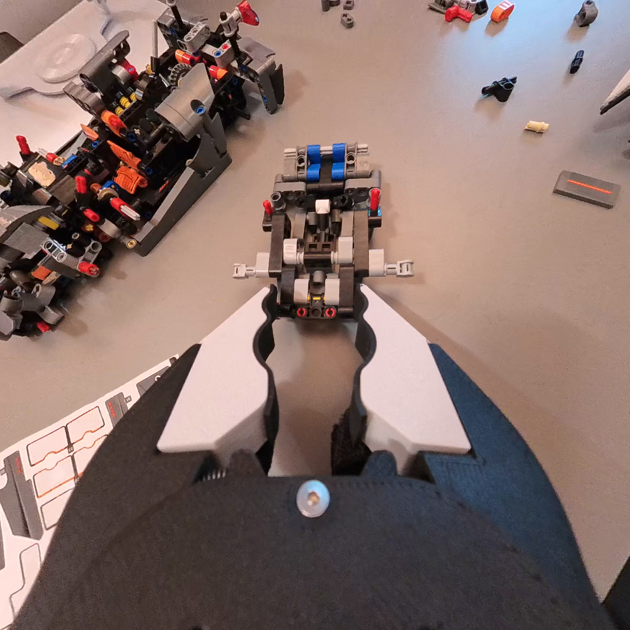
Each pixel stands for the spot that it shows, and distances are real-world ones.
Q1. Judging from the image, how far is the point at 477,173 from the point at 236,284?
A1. Roughly 181 millimeters

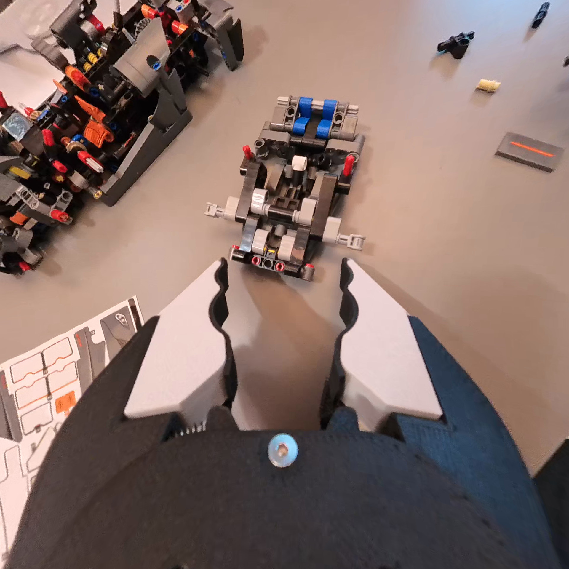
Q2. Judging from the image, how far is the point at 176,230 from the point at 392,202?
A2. Roughly 157 millimeters

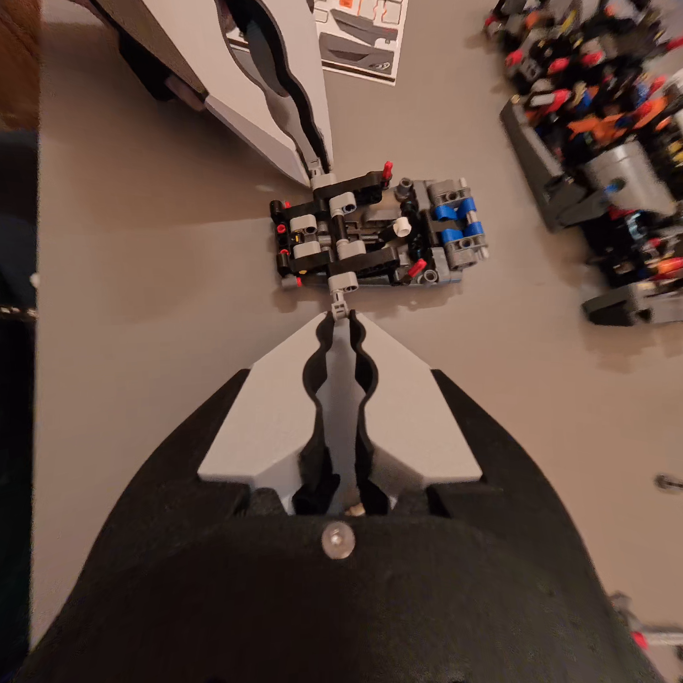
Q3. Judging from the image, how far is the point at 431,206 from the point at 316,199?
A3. Roughly 69 millimeters

